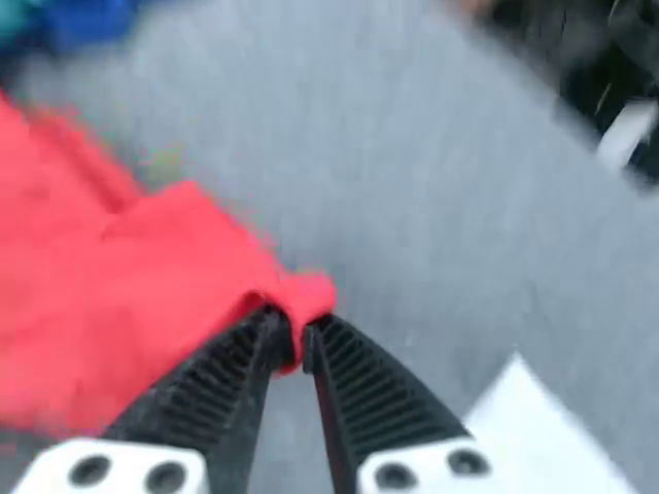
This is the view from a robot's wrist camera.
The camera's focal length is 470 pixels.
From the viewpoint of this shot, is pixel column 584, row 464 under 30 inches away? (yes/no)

yes

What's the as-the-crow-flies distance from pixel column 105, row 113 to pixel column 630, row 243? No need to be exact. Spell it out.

sixteen inches

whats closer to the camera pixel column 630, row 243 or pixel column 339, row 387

pixel column 339, row 387

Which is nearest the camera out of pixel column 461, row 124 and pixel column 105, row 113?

pixel column 105, row 113

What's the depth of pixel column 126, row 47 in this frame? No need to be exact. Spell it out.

twelve inches

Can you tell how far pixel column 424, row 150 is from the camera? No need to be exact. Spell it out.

fourteen inches

